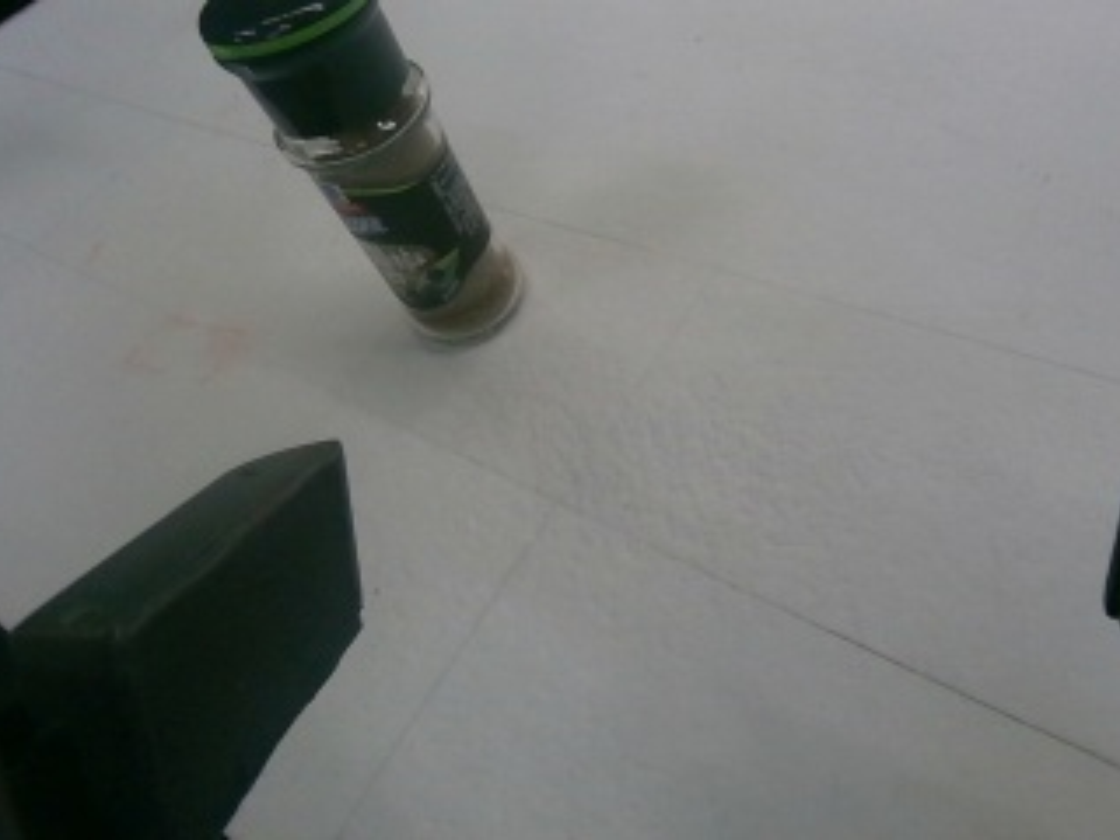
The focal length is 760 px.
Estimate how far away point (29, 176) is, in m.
0.372
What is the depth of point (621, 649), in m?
0.183
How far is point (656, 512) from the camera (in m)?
0.202
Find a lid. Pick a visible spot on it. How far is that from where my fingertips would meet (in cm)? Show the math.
Where the fingertips would meet: pixel (719, 478), depth ≈ 11.2 cm
Lid: pixel (313, 54), depth ≈ 16.6 cm
Forward = object depth − fingertip depth = 16.6 − 11.2 = 5.4 cm
Right of the fingertips ≈ -8.5 cm
Down from the fingertips ≈ -8.9 cm
Distance = √(forward² + right² + down²) = √(5.4² + (-8.5)² + (-8.9)²) = 13.4 cm
